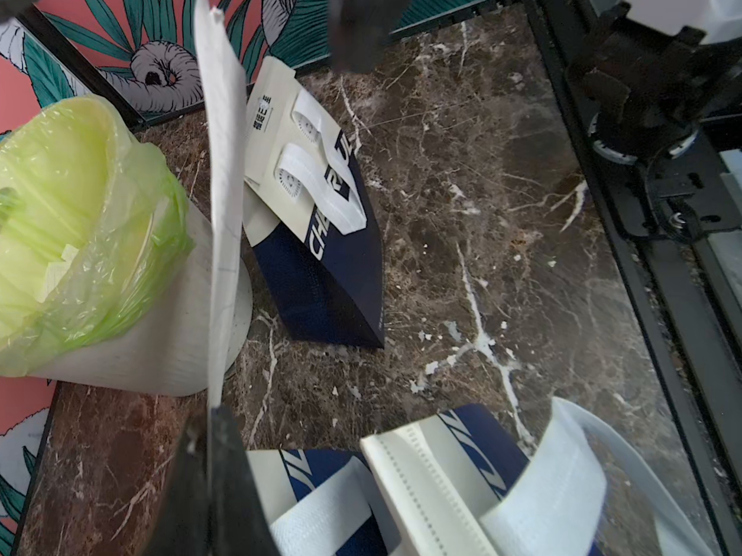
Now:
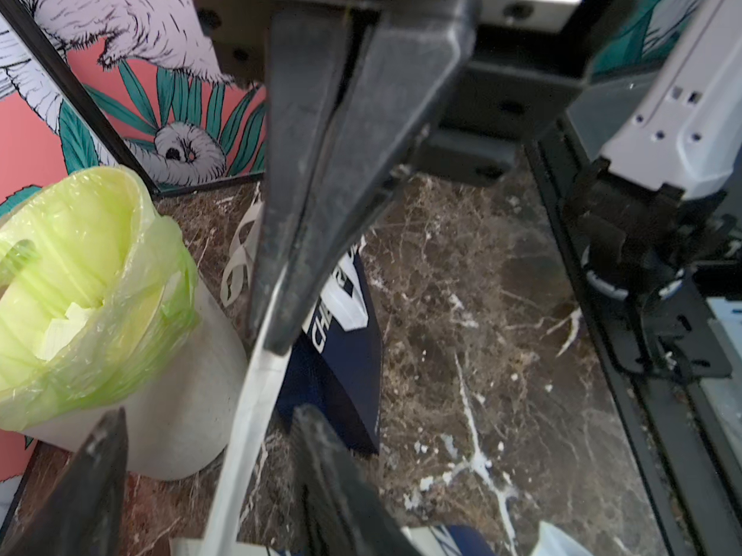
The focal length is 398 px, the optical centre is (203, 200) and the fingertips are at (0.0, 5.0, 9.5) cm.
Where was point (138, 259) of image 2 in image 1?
[118, 190]
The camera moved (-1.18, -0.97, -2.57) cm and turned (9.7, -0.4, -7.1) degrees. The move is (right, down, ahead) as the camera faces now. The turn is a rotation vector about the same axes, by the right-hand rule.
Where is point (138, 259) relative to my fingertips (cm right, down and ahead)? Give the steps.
Same point in image 1: (118, 190)
Lens distortion: small
Corrected for the turn = (118, 190) rotated by (-9.7, 0.4, 7.1) degrees = (118, 247)
Shift in x = 118 - 138 = -20 px
Pixels from centre = 118 - 203 = -85 px
Depth = (focal length · move right - pixels from centre · move ahead) / shift = (398 · (-1.18) - (-85) · (-2.57)) / (-20) = (-469.64 - 218.45) / (-20) = -688.09 / (-20) = 34.4 cm
Right of the camera ≈ -5.7 cm
Down from the camera ≈ 4.8 cm
From the fingertips = (right, down, depth) - fingertips = (-5.7, 4.8, 34.4) - (0.0, 5.0, 9.5) = (-5.7, -0.2, 24.9) cm
Would the fingertips close on that exact spot? no
